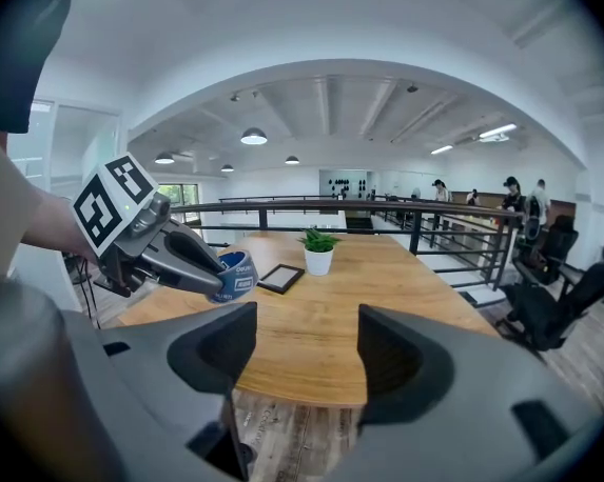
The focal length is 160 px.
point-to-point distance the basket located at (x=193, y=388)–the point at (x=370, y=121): can't see any basket
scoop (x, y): scoop not visible
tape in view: yes
